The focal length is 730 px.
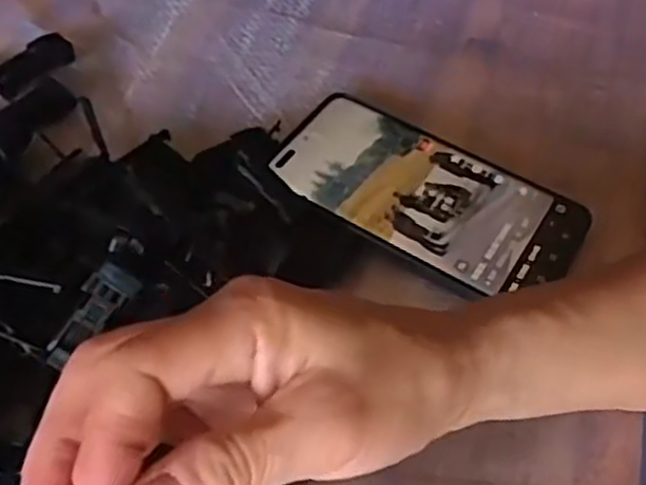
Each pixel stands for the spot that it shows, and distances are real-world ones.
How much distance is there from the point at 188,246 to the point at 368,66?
0.184 meters

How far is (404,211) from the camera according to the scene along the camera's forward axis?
371 millimetres

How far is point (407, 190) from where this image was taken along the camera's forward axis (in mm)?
380

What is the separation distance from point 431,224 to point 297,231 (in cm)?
6.7

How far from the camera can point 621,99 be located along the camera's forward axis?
17.16 inches

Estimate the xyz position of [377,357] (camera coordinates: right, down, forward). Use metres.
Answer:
(0.017, 0.033, 0.214)

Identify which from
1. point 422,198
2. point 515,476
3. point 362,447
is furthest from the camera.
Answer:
point 422,198

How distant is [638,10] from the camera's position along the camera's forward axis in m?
0.499

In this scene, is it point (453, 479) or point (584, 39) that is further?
point (584, 39)

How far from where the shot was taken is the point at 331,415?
203mm

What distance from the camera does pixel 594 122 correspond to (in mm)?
427

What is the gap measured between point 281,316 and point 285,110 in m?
0.247

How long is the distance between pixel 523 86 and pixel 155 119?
22.2cm

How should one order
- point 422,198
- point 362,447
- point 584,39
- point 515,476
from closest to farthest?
point 362,447 → point 515,476 → point 422,198 → point 584,39

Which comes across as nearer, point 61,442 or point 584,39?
point 61,442

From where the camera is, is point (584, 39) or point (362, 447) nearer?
point (362, 447)

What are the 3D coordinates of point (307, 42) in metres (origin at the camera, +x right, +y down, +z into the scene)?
(-0.009, -0.129, 0.471)

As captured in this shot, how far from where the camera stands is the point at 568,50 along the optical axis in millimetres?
465

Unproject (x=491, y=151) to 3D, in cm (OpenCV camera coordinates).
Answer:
(10.0, -5.4, 41.8)

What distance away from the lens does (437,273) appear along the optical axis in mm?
352

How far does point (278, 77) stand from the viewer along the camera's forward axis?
45.2cm

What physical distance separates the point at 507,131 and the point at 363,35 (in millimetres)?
122

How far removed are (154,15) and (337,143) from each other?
0.592 ft
